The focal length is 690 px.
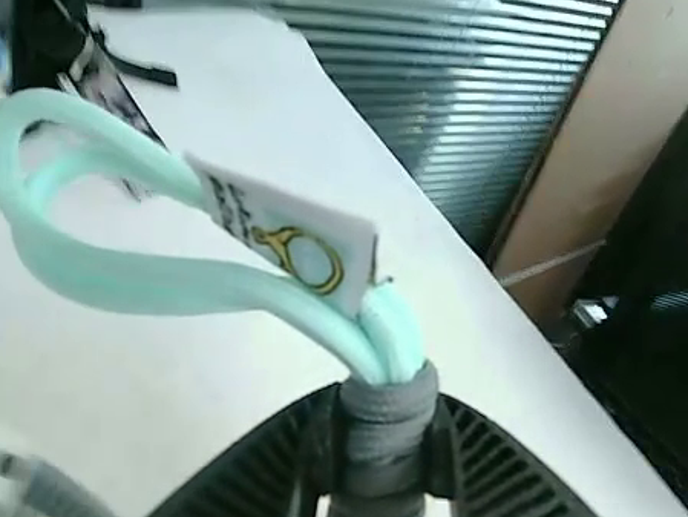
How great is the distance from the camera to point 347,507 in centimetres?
12.6

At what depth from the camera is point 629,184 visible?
4.692 feet

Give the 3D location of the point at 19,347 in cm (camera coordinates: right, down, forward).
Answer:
(-18.7, 5.2, 42.0)

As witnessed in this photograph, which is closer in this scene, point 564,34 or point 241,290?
point 241,290

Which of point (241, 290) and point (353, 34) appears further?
point (353, 34)

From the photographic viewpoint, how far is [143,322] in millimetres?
460

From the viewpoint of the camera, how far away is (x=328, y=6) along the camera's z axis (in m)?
0.865

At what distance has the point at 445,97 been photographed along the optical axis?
1.083 m

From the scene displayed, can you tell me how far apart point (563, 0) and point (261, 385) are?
863mm

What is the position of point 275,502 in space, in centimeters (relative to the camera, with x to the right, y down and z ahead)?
(-1.0, 3.5, 10.0)

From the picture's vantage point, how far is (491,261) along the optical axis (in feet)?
4.319

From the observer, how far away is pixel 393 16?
0.922 metres

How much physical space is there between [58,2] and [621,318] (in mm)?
574

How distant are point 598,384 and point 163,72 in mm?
534

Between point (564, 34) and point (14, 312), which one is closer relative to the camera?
point (14, 312)

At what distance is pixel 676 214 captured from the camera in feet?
1.927

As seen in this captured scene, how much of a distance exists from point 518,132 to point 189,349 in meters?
0.935
